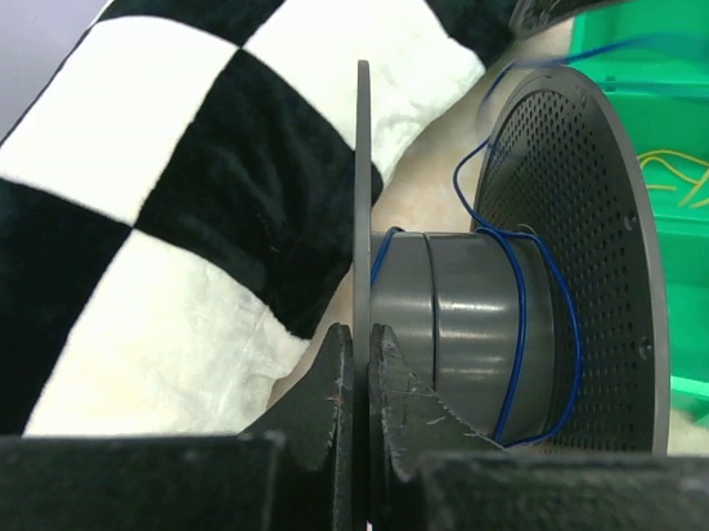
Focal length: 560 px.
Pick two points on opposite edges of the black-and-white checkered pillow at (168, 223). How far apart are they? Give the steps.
Actual size ≈ 27.4 cm
Endpoints: (27, 111), (310, 336)
Size in pixels = √((310 − 27)² + (336 − 111)²) = 362 px
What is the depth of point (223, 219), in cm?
37.0
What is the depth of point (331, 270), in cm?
38.9
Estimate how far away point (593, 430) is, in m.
0.143
